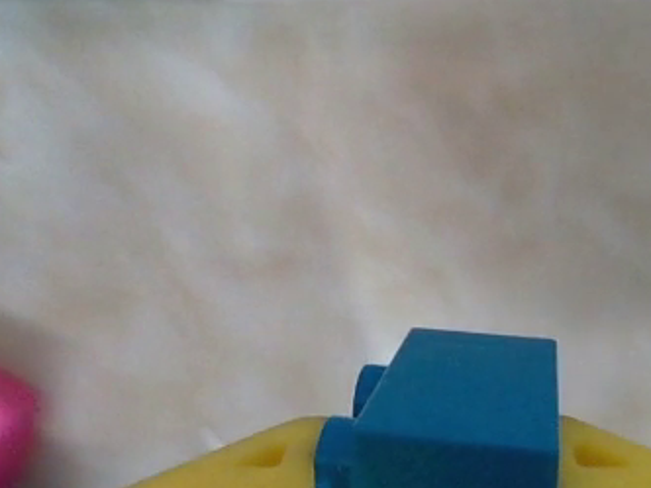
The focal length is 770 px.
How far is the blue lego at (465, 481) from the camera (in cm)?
7.1
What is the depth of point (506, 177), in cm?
17.7
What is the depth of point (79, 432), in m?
0.206
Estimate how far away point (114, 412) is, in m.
0.203
